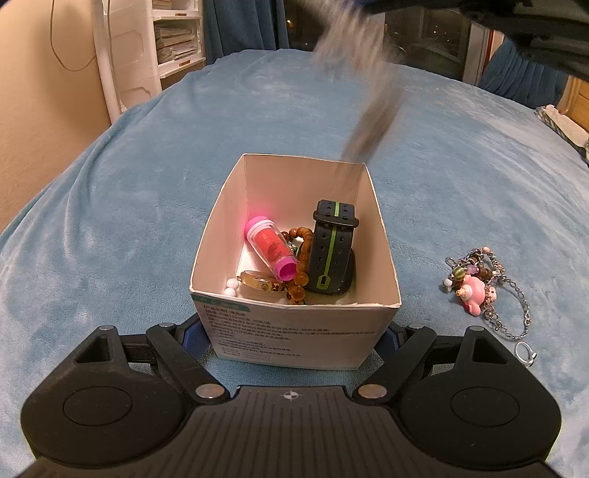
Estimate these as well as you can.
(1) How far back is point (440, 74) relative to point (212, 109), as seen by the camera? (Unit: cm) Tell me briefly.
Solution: Roughly 78.3 cm.
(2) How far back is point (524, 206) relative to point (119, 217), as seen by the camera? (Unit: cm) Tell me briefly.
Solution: Roughly 6.2 cm.
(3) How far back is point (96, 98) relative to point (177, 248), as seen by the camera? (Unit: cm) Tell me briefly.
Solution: Roughly 48.2 cm.
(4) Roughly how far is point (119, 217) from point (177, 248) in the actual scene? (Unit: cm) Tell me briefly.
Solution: Estimated: 7.8 cm.
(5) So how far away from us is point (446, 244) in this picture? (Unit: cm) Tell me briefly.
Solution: 21.9 cm or so.
